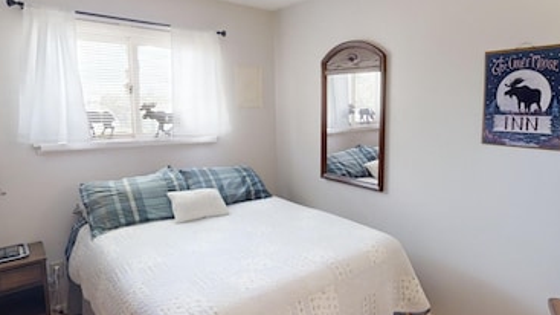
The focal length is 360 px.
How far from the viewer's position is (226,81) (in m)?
3.44

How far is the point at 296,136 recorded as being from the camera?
3541 mm

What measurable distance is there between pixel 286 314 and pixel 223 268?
1.31 ft

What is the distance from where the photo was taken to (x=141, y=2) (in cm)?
297

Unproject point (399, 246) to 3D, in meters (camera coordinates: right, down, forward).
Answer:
(0.72, 0.52, 2.08)

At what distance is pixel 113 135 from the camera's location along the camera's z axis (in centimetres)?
303

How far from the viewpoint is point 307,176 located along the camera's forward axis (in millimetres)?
3452

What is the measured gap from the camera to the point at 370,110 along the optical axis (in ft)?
8.74

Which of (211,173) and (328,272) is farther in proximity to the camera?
(211,173)

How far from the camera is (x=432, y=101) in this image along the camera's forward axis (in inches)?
86.8

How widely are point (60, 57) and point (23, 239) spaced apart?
124 cm

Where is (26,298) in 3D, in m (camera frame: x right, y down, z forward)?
(-1.47, 0.83, 2.50)

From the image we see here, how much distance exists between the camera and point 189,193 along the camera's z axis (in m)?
2.76

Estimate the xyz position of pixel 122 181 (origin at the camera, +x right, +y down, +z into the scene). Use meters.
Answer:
(-1.07, 0.16, 2.80)

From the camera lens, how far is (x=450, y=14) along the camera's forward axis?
2.04 meters

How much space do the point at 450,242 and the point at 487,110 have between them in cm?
87

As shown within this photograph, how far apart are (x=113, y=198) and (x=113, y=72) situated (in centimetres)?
98

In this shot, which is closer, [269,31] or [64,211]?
[64,211]

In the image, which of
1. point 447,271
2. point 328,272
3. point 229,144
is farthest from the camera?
point 229,144

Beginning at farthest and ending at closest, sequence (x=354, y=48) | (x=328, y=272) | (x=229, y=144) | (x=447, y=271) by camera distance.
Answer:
1. (x=229, y=144)
2. (x=354, y=48)
3. (x=447, y=271)
4. (x=328, y=272)

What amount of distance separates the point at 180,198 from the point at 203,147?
805 millimetres

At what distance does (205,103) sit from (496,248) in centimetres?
252

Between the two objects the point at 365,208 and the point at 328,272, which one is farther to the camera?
the point at 365,208
